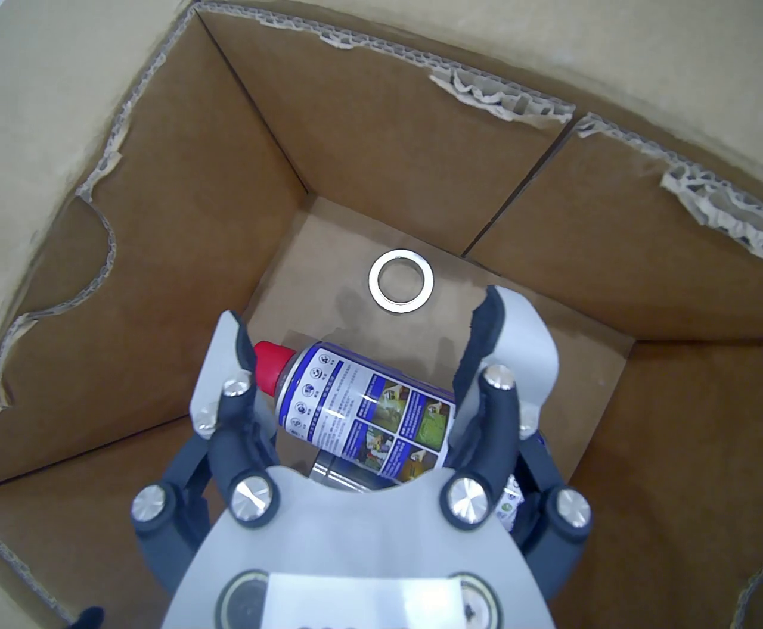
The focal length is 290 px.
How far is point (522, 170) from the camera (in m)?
0.108
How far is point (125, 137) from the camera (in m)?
0.100
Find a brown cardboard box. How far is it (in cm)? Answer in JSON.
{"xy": [250, 117], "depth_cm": 15.1}
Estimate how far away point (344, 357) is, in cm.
17.8
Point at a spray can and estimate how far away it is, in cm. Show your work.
Location: (353, 407)
Edges: (329, 452), (368, 359)
Apparent size = sqrt((368 - 329)^2 + (452 - 359)^2) = 101 px
Real size: about 5.8 cm
Distance from the camera = focal length * real size / apparent size = 290 * 5.8 / 101 = 16.7 cm
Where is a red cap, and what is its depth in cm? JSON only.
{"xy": [274, 357], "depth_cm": 19.0}
